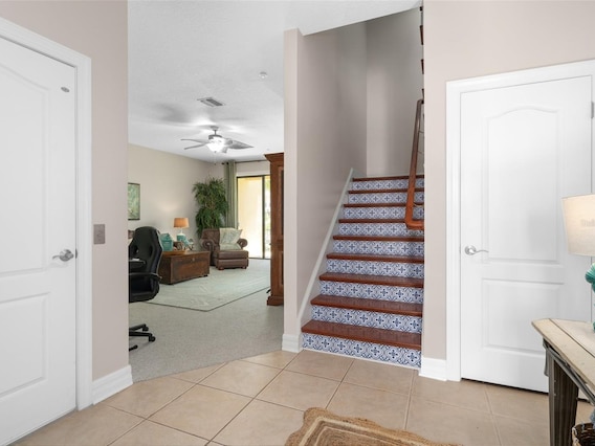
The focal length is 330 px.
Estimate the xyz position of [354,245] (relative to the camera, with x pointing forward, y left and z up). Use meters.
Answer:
(3.72, -0.63, -0.25)

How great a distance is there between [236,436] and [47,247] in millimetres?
1511

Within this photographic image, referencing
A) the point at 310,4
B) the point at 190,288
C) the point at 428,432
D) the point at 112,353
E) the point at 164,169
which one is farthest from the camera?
the point at 164,169

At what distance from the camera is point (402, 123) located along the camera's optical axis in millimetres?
5384

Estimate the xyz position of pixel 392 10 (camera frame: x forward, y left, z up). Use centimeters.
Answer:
(278, -78, 176)

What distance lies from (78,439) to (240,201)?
27.8 ft

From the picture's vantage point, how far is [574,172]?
2.19 metres

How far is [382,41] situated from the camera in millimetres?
5476

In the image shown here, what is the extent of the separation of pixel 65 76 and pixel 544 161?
3.09 metres

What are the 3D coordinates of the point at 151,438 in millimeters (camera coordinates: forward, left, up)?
(1753, 793, -1165)

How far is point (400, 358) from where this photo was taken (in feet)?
8.80

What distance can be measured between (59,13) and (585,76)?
3230 mm

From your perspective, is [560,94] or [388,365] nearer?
[560,94]

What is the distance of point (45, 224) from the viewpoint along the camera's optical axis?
1.83 meters

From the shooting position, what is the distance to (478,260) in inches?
95.3

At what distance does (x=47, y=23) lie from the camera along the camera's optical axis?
182cm

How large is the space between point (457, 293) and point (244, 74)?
3.38 meters

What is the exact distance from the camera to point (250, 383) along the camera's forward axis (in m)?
2.36

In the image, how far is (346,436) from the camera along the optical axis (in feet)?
5.93

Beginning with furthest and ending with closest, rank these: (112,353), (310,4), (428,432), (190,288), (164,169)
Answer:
(164,169)
(190,288)
(310,4)
(112,353)
(428,432)

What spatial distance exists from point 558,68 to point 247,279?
18.0 ft

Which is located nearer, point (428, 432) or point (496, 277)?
point (428, 432)
